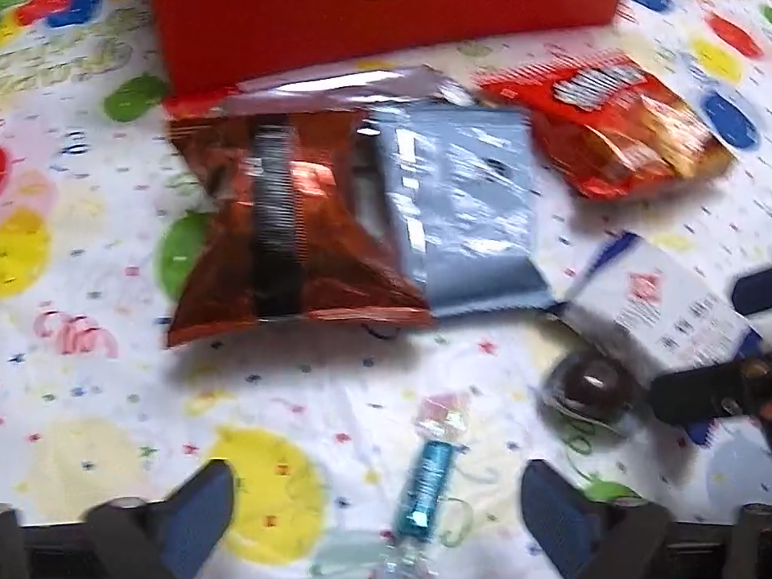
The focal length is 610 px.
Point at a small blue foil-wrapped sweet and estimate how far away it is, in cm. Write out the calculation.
Pixel: (453, 166)
Edges: (390, 217), (532, 198)
Span in pixels = √((532 - 390)² + (217 - 198)²) = 143 px
Physical span ≈ 5.4 cm
Distance = focal length × physical span / span in pixels = 610 × 5.4 / 143 = 23.0 cm
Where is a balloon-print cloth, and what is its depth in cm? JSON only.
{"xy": [32, 231], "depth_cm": 23.5}
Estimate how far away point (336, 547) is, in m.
0.179
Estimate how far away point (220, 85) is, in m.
0.282
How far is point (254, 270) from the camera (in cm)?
18.5
